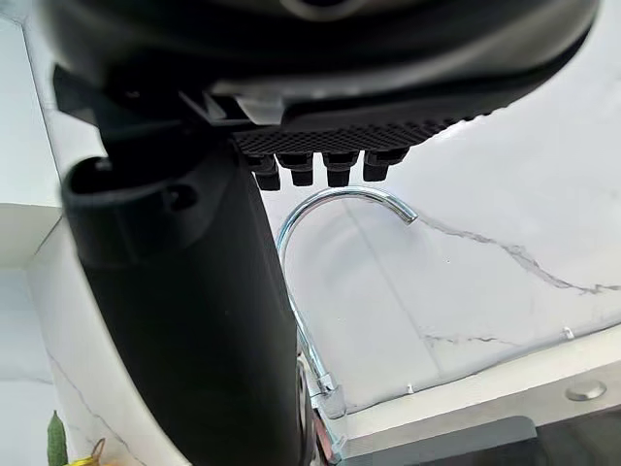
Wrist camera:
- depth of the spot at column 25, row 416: 0.768 m.
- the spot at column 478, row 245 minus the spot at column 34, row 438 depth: -0.390 m.
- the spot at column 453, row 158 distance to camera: 0.384 m.
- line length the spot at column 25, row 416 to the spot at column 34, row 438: 0.065 m.
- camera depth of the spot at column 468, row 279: 0.373 m.
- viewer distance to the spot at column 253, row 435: 0.063 m.
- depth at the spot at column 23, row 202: 0.712 m.
